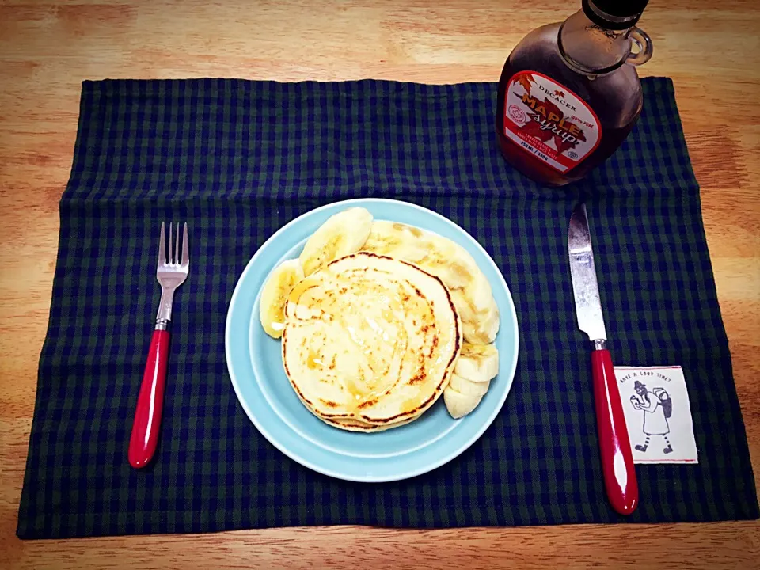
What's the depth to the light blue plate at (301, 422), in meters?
Its depth is about 0.528 m.

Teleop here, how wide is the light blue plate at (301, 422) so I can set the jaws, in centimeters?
19.0 cm, roughly.

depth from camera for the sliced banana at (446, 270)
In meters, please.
Maybe 0.540 m.

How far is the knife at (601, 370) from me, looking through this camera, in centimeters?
Close to 54.9 cm.

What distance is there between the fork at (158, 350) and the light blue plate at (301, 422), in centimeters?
11.3 cm

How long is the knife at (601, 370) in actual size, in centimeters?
I make the knife at (601, 370) about 21.3 cm.

